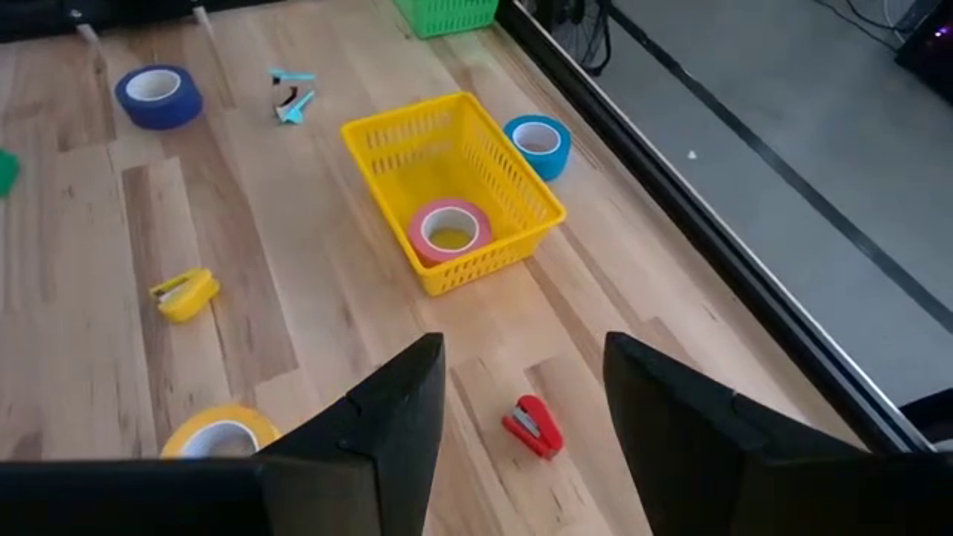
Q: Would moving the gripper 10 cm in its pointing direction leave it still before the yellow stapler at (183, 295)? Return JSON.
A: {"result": true}
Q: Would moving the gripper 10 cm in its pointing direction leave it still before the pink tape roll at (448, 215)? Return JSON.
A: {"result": true}
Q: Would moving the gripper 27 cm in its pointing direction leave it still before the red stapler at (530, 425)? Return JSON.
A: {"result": false}
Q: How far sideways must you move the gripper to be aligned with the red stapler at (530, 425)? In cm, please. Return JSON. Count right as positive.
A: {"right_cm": 1.8}
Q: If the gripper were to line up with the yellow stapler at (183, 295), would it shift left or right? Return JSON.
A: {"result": "left"}
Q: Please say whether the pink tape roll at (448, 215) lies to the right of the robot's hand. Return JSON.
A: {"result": false}
